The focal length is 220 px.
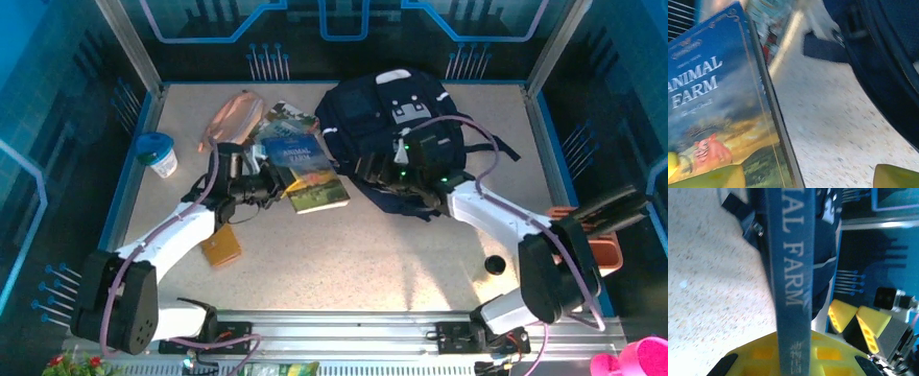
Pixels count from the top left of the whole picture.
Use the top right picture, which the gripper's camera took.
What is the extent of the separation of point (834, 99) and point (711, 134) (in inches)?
5.50

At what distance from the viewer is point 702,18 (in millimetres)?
644

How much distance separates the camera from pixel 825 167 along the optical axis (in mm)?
255

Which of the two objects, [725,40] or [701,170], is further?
[725,40]

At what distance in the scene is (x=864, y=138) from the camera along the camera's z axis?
0.221 metres

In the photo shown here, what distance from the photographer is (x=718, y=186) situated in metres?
0.073

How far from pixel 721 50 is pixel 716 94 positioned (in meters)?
0.042

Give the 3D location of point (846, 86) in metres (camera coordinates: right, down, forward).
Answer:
(0.061, -0.009, 0.243)

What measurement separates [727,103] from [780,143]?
6.3 cm

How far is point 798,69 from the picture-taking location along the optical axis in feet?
1.008

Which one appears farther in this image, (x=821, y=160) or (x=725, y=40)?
(x=821, y=160)

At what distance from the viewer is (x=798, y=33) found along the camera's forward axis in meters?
0.313

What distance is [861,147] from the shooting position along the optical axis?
0.223 meters

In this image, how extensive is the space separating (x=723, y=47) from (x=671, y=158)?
0.111m

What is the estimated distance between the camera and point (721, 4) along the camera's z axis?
1.601 ft

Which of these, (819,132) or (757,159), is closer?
(757,159)

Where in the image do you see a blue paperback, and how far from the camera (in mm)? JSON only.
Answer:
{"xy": [695, 104], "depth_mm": 205}

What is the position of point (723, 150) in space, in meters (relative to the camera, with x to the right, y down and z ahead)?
(-0.058, 0.047, 0.182)
